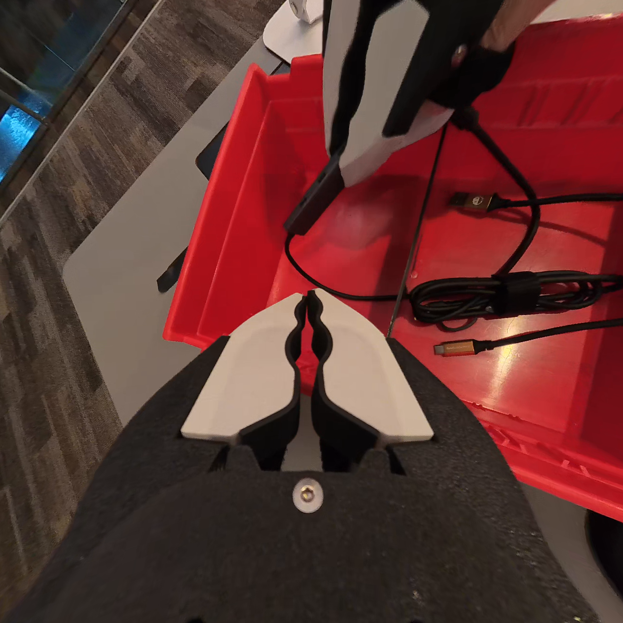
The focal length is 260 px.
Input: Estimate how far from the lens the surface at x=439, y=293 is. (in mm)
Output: 202
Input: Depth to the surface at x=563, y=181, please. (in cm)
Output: 19.9
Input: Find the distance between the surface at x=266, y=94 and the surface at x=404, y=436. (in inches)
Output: 10.1
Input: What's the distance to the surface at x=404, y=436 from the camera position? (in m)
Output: 0.064
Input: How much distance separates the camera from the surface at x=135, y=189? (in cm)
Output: 37.9
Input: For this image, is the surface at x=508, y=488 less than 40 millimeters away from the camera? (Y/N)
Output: N
